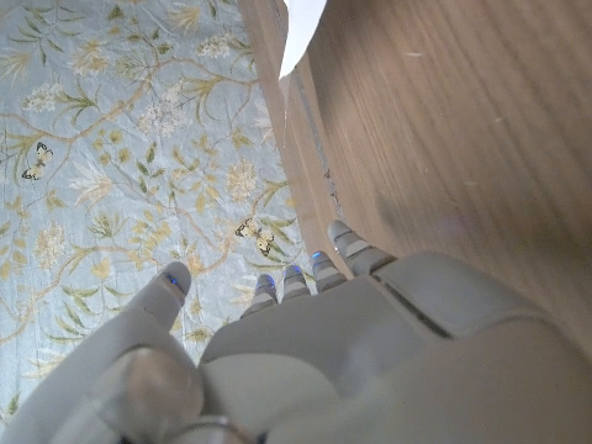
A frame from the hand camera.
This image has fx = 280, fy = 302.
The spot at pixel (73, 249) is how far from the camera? 54.1 cm
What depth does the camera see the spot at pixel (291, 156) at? 49.9 cm
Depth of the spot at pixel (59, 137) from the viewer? 58.9 cm
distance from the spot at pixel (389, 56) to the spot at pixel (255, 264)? 45.1 cm
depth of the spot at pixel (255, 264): 56.5 cm
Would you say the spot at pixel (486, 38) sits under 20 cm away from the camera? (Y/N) Y
